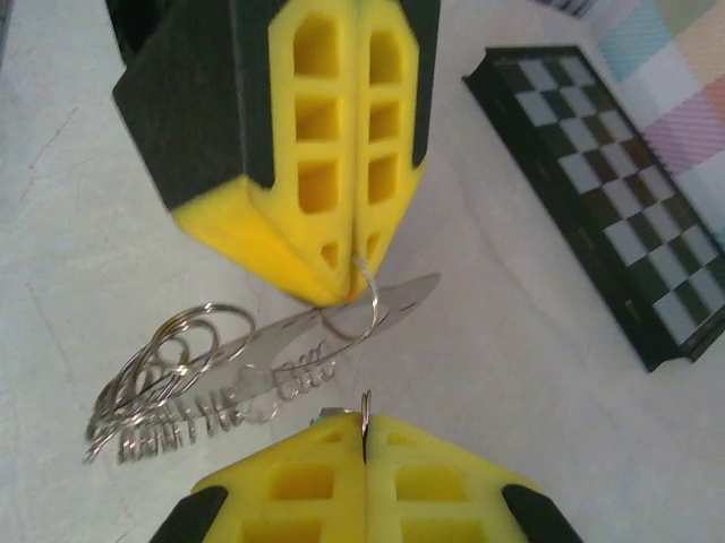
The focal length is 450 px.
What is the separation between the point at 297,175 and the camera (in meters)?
0.08

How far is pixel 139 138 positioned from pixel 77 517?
0.20 meters

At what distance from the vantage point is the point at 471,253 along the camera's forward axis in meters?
0.38

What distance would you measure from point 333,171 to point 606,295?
0.42 metres

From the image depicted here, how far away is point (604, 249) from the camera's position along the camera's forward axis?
16.28 inches

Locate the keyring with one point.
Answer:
[214, 408]

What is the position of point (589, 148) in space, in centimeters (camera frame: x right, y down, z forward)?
(24.1, -12.9, 45.8)

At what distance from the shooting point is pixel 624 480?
352mm

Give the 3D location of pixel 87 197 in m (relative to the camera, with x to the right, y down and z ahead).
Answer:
(-0.164, -0.046, 0.269)

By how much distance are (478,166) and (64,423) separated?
0.39 meters

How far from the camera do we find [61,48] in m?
0.30

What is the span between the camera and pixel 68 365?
0.23 metres

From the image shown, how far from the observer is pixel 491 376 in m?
0.34

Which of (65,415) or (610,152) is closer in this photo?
(65,415)

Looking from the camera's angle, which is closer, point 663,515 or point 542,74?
point 663,515

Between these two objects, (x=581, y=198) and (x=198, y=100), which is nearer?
(x=198, y=100)

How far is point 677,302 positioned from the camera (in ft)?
1.35

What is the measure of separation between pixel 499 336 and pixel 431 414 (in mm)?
95
